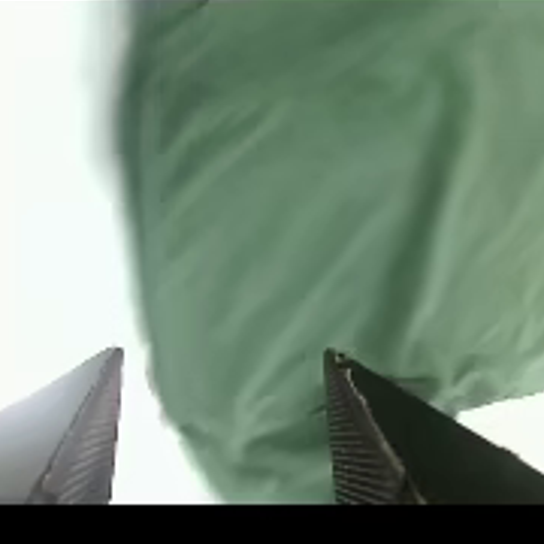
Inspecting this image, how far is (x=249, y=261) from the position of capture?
26.5 centimetres

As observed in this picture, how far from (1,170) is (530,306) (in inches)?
14.07

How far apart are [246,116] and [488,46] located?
127 millimetres

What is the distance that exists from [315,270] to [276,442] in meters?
0.086

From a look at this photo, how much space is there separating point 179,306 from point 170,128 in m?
0.066

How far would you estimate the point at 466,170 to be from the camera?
0.333m

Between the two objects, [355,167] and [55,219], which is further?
[355,167]

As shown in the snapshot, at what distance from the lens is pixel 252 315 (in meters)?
0.279

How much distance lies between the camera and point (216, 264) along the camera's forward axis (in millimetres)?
254

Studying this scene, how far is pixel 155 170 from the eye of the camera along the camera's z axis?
0.216m

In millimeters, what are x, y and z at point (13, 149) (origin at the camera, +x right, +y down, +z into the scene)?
(-66, -31, 183)

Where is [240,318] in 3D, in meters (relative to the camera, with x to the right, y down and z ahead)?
(-0.012, 0.018, 0.274)

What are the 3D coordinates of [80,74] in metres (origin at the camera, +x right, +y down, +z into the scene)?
(-0.050, -0.052, 0.186)

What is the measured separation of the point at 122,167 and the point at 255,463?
0.552ft

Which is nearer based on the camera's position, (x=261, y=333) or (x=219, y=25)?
(x=219, y=25)

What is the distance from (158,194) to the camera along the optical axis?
0.726 ft

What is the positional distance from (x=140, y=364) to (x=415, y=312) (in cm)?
15.8

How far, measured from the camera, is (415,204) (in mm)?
319

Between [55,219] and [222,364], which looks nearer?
[55,219]

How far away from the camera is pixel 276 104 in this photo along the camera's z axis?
238 millimetres

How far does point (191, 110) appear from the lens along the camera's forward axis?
21.5cm
